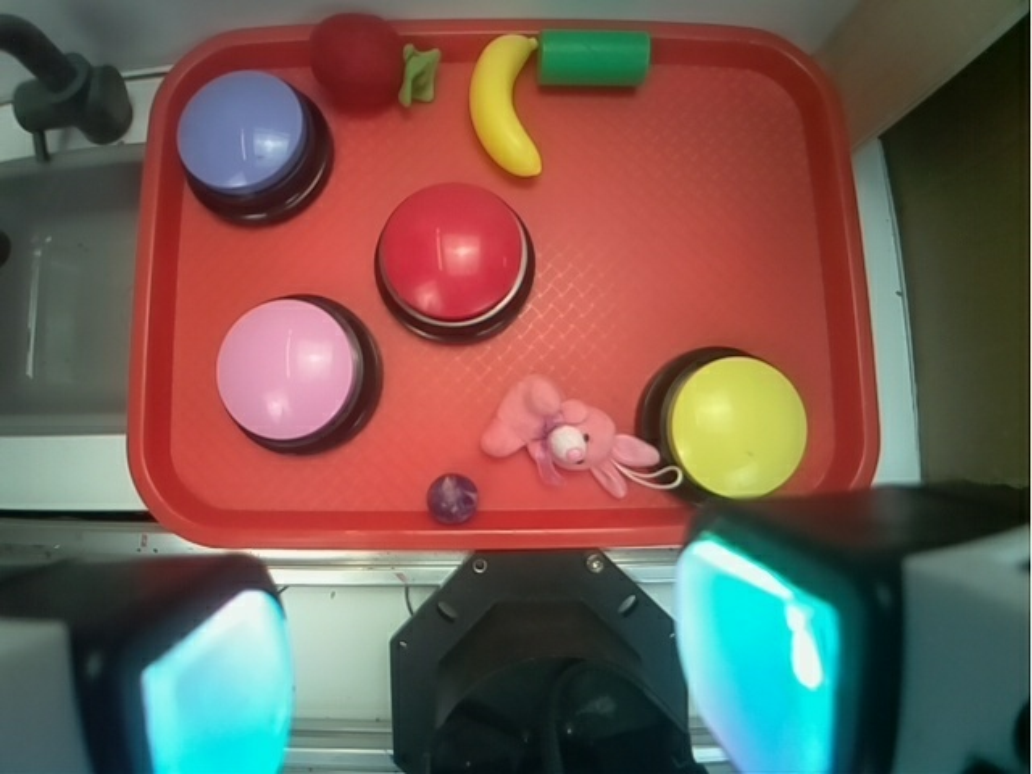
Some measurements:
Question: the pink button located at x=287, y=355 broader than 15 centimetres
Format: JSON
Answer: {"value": false}

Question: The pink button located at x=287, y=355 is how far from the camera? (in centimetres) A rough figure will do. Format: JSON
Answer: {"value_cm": 26}

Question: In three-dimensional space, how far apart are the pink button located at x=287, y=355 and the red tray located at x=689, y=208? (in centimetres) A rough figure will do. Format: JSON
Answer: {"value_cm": 24}

